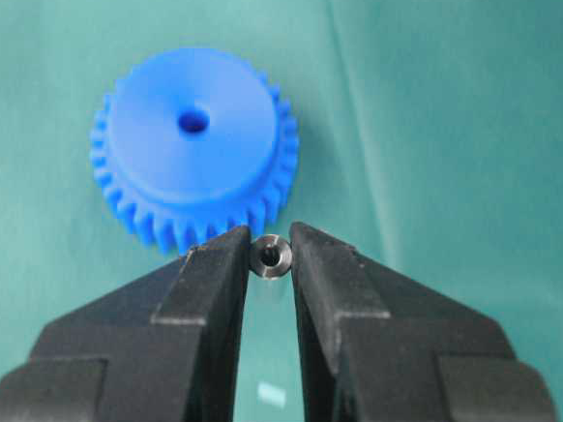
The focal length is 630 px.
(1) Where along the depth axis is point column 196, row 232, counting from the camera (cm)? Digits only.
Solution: 25.0
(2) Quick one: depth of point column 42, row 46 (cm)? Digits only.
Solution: 31.6
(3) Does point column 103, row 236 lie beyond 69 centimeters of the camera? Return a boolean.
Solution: False
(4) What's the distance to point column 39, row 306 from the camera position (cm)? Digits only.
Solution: 27.9
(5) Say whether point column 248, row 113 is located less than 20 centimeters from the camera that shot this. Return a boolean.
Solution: False
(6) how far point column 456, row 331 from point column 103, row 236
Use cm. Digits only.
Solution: 22.8
